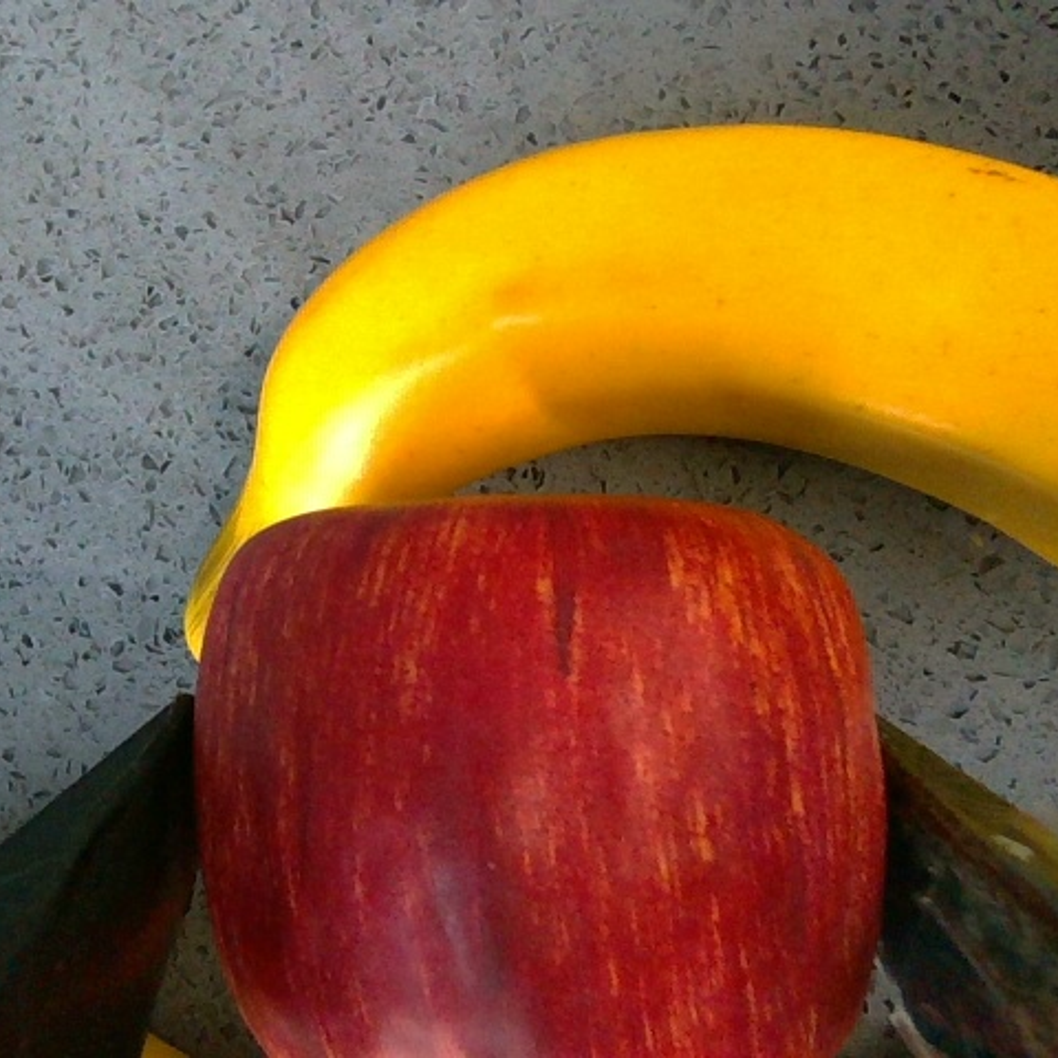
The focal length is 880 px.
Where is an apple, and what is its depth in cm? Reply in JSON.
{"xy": [543, 765], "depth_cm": 6.5}
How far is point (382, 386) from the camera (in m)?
0.110
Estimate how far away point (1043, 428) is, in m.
0.093
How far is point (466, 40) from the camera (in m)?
0.152
